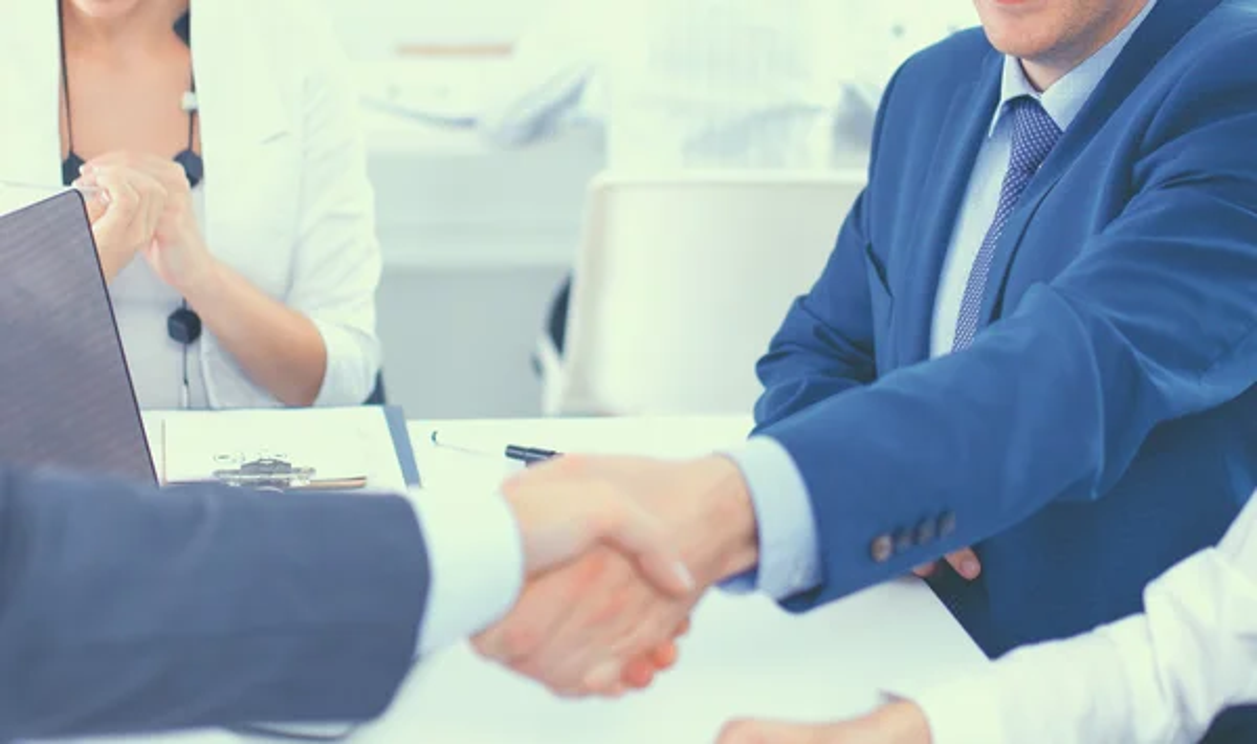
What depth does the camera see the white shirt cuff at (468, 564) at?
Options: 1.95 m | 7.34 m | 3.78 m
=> 1.95 m
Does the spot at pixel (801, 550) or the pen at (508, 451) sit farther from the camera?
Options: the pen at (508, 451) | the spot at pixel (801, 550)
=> the pen at (508, 451)
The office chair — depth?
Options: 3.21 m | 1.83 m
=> 3.21 m
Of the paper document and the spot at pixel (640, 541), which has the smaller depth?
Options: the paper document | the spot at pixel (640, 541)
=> the spot at pixel (640, 541)
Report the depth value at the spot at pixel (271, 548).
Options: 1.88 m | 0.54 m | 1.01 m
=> 1.88 m
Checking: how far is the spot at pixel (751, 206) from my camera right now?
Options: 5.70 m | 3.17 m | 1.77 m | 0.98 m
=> 3.17 m
